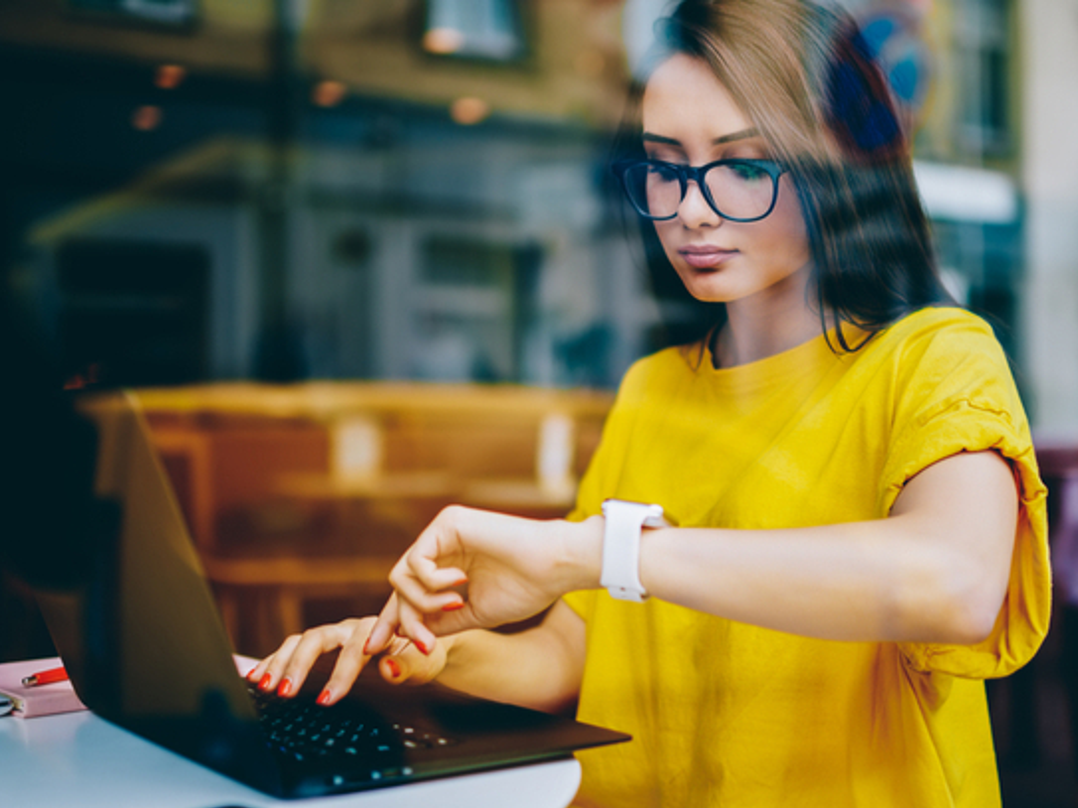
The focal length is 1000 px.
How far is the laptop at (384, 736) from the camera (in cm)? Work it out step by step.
Opposite edges: (85, 400), (591, 748)
True span ≈ 39.1 cm
Span in pixels = sqrt((591 - 85)^2 + (748 - 400)^2) = 614 px
Distance from the camera = focal length * true span / span in pixels = 1000 * 39.1 / 614 = 63.7 cm
